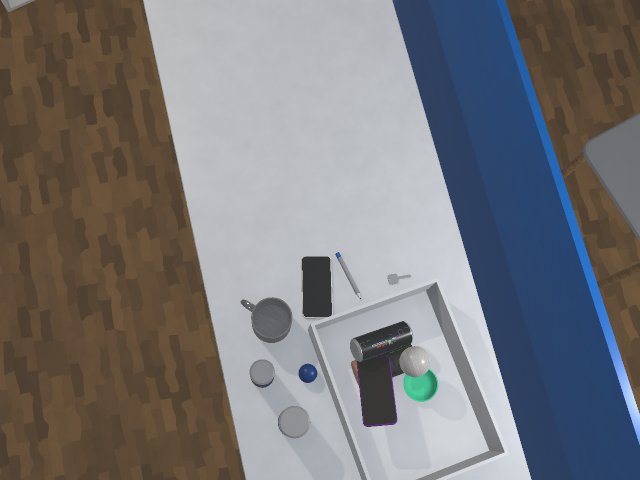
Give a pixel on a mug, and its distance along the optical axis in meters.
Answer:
(270, 319), 1.777 meters

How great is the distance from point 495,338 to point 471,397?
627 mm

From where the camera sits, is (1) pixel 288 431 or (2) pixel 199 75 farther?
(2) pixel 199 75

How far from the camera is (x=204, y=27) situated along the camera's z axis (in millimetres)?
1940

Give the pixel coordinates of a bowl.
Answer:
(421, 386)

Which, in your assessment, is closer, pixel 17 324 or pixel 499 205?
pixel 499 205

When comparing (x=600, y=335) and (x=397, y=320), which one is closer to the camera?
(x=600, y=335)

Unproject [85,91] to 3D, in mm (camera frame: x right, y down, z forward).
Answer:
(-836, -529, 2765)

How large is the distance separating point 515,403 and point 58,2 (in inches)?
83.30

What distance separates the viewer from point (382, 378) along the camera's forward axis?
1.679 meters

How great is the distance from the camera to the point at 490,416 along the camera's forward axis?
1645 millimetres

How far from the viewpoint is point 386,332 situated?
1.682 metres

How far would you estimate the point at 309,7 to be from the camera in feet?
6.470

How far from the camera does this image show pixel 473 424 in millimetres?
1754

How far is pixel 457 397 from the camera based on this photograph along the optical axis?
1765 mm

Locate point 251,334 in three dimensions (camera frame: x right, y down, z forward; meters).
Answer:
(-0.156, 0.216, 1.770)

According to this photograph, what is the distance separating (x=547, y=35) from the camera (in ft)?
9.649

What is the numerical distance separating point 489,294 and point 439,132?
0.533 metres

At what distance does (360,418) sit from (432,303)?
0.311 meters
